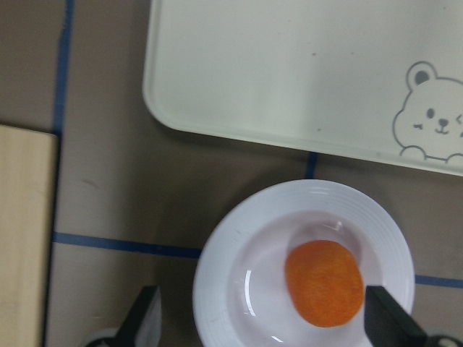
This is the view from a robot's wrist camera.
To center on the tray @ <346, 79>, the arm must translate right.
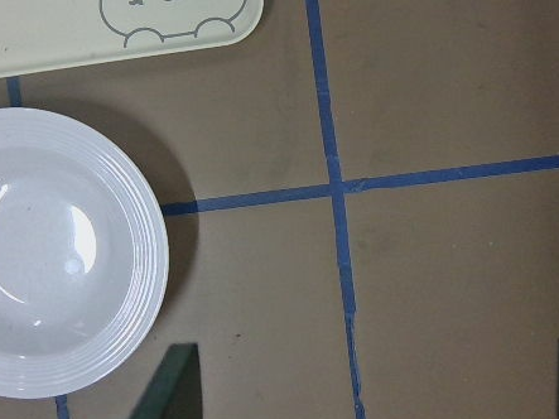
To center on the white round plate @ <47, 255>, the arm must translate left.
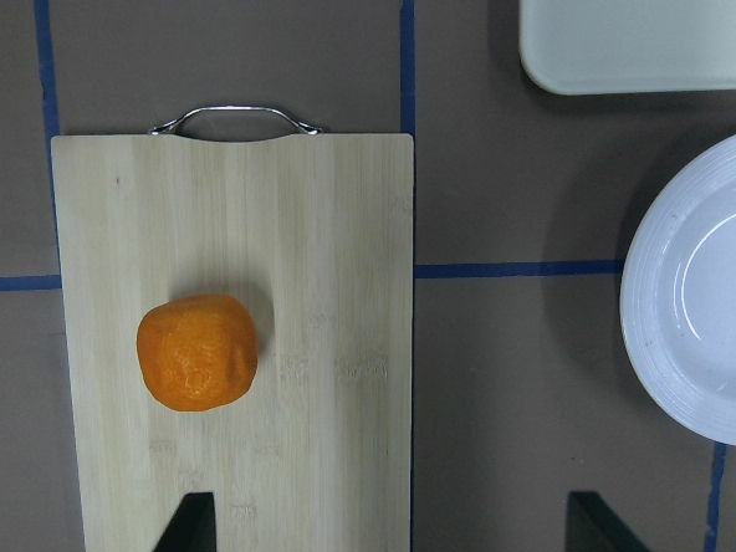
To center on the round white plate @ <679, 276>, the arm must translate right.
